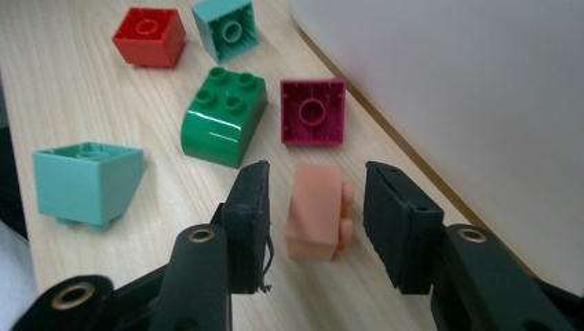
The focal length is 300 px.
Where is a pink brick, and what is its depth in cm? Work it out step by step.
Location: (317, 211)
Edge pixels: (316, 259), (326, 166)
Apparent size = √((326 − 316)² + (259 − 166)²) = 94 px
Physical size ≈ 3.8 cm
Depth = focal length × physical size ÷ apparent size = 300 × 3.8 ÷ 94 = 12.1 cm
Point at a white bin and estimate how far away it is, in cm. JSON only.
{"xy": [467, 97], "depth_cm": 10.2}
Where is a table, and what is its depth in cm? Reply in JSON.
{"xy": [83, 88], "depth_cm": 18.7}
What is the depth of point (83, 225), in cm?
14.3
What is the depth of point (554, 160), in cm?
8.7
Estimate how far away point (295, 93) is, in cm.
15.1
